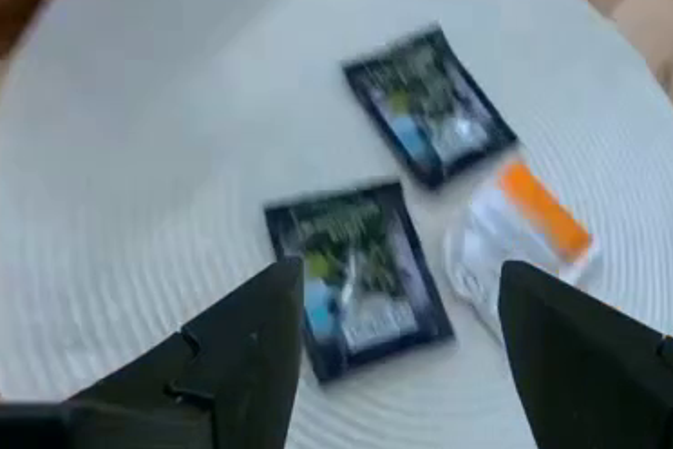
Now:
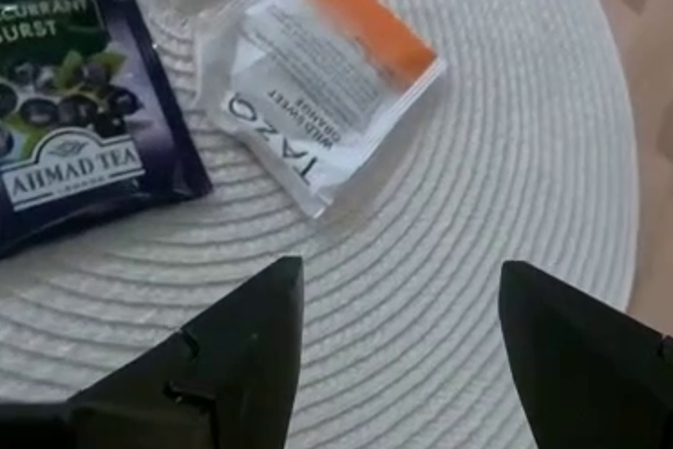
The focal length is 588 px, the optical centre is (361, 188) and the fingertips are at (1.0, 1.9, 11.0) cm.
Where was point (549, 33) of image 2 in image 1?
out of view
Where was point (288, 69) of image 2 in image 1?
[498, 251]
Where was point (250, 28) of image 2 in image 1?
[474, 222]
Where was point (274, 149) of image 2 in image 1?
[490, 308]
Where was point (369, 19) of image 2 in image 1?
[548, 211]
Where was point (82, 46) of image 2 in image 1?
[378, 238]
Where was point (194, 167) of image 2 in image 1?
[444, 321]
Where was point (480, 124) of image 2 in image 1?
[624, 293]
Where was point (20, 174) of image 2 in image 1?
[349, 323]
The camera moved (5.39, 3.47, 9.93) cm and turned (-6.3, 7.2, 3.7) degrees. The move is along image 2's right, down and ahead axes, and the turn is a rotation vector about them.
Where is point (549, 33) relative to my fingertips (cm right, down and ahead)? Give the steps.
Match in image 1: out of view, so can't triangulate
Depth ≈ 25.0 cm
Right of the camera = (x - centre x) × depth / focal length = (549 - 361) × 25.0 / 588 = 8.0 cm
Down from the camera = (y - centre y) × depth / focal length = (33 - 188) × 25.0 / 588 = -6.6 cm
Offset = (right, down, depth) - fingertips = (8.0, -6.6, 25.0) - (1.0, 1.9, 11.0) = (7.0, -8.5, 14.0) cm
Between the fingers? no
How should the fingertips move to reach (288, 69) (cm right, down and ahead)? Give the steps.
Match in image 1: (498, 251)
Lens distortion: small
Without the rotation = (498, 251) rotated by (6.3, -7.2, -3.7) degrees = (423, 179)
Parallax in x = 423 - 288 = 135 px
Pixels from centre = 423 - 361 = 62 px
Depth = (focal length × move right - pixels from centre × move ahead) / parallax = (588 × 5.39 - 62 × 9.93) / 135 = (3169.32 - 615.66) / 135 = 2553.66 / 135 = 18.9 cm
Right of the camera = (x - centre x) × depth / focal length = (288 - 361) × 18.9 / 588 = -2.3 cm
Down from the camera = (y - centre y) × depth / focal length = (69 - 188) × 18.9 / 588 = -3.8 cm
Offset = (right, down, depth) - fingertips = (-2.3, -3.8, 18.9) - (1.0, 1.9, 11.0) = (-3.3, -5.7, 7.9) cm
Between the fingers? no
